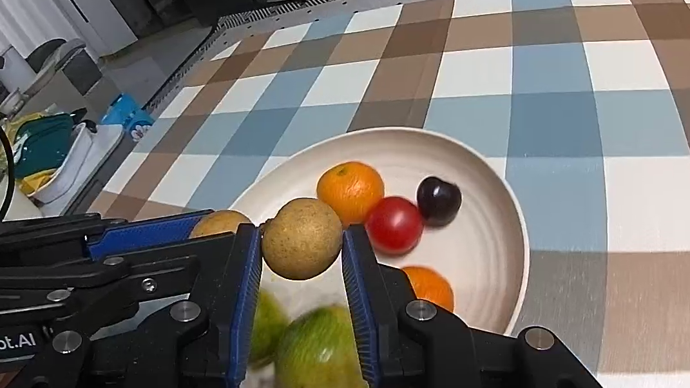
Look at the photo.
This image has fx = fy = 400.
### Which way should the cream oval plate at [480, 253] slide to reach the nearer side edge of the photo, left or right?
Right.

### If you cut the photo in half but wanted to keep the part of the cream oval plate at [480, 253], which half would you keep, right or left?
Right.

